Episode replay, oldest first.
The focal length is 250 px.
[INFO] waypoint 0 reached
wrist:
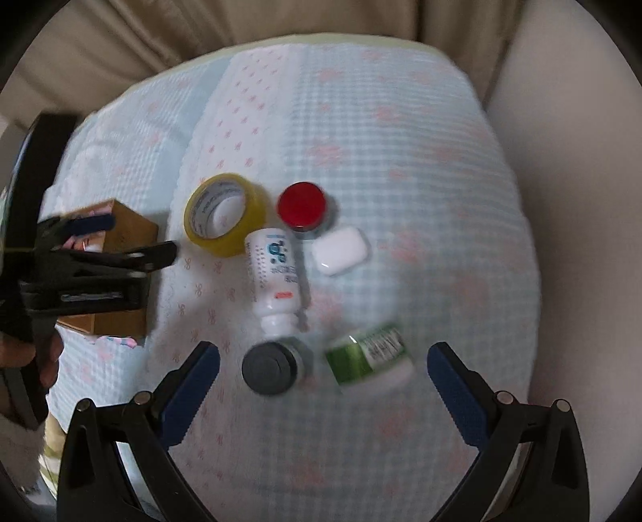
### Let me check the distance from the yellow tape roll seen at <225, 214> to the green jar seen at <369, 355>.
Around 24.1 centimeters

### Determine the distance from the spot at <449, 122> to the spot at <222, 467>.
Around 58.8 centimeters

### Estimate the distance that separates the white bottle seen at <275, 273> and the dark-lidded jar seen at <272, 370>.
Around 9.0 centimeters

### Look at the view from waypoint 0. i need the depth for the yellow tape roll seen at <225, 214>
Around 29.5 centimeters

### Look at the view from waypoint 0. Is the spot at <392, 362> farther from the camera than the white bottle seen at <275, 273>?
No

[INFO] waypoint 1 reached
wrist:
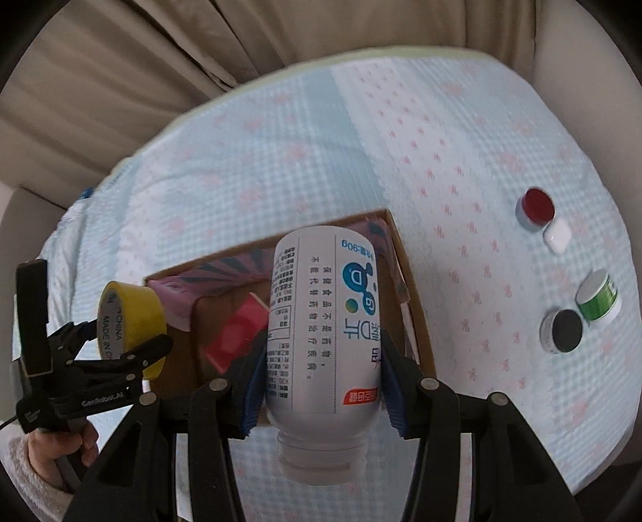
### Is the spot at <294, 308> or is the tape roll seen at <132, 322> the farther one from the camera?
The tape roll seen at <132, 322>

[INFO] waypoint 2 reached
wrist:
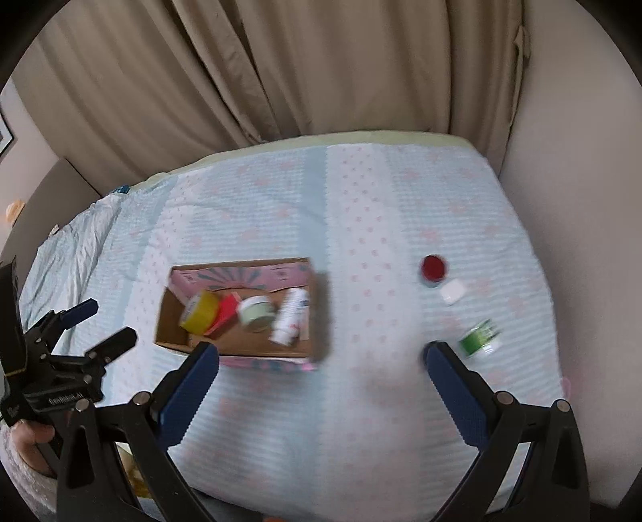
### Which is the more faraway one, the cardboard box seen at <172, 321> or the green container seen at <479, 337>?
The cardboard box

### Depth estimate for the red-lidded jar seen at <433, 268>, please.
Around 42.6 centimeters

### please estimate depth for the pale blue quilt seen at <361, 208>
Around 55.4 centimeters

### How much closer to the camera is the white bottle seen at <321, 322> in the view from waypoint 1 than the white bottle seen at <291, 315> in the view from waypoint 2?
32.4 centimeters

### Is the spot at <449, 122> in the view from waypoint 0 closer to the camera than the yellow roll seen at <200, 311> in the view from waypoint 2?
Yes

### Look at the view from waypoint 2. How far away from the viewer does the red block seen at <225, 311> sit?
Around 45.9 centimeters

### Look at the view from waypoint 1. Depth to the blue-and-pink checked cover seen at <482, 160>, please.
Around 28.4 centimeters

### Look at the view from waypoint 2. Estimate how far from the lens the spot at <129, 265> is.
Around 60.8 centimeters

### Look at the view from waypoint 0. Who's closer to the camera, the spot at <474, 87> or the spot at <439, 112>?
The spot at <439, 112>

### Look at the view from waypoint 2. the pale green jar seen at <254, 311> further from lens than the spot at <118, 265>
No

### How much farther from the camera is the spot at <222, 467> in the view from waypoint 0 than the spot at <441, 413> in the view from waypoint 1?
15.7 centimeters

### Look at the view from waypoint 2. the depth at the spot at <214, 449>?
Around 34.9 centimeters

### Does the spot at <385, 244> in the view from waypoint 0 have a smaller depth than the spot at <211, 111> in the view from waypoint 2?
Yes

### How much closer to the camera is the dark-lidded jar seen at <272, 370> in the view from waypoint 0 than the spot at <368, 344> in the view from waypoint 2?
20.7 centimeters

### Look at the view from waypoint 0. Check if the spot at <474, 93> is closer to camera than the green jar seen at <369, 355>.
No

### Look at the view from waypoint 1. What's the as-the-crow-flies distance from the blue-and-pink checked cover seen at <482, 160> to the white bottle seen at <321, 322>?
Around 35.7 centimeters

